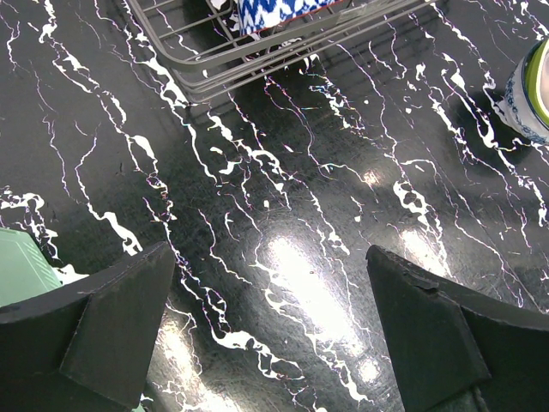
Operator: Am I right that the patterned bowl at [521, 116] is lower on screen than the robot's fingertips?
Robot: No
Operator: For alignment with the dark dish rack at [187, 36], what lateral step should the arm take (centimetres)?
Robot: Left: 8.7 cm
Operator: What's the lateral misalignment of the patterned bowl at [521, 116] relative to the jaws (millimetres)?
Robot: Right: 249 mm
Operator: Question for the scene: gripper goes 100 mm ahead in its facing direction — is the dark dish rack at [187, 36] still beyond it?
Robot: Yes
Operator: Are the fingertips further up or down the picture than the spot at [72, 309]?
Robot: Up
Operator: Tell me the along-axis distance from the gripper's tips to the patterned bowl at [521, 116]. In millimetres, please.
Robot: 209 mm
